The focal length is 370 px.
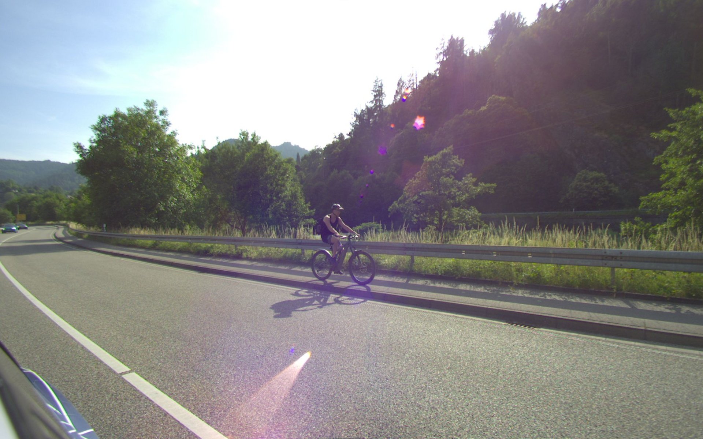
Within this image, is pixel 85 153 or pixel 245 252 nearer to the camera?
pixel 245 252

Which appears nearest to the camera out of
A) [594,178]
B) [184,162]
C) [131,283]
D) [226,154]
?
[131,283]

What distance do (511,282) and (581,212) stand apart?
75.4 meters

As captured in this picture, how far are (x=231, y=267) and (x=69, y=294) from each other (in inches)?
177

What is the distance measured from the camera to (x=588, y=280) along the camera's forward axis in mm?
6477

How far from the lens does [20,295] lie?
822cm

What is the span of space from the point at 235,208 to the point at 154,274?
3064cm

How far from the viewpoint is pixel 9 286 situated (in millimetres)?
9402

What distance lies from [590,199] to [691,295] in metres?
74.9

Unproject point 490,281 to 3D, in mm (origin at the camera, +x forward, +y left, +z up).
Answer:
(7338, -2896, -1237)

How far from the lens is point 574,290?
21.0ft

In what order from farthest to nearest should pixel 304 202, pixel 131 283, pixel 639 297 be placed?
pixel 304 202 → pixel 131 283 → pixel 639 297

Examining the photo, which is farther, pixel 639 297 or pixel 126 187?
pixel 126 187

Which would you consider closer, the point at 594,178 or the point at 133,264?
the point at 133,264

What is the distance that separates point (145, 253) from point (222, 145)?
30.8 m

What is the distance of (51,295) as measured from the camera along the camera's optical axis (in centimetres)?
810

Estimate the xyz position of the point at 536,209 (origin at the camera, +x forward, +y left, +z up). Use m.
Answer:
(78.47, -40.94, 1.76)

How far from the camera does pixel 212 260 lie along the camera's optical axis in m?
14.1

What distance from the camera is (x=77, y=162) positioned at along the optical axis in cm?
3046

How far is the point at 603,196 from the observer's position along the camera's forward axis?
68.3 m

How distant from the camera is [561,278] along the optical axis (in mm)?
6845

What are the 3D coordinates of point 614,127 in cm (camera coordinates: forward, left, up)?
(7690, -5656, 1849)

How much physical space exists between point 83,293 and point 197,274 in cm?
348
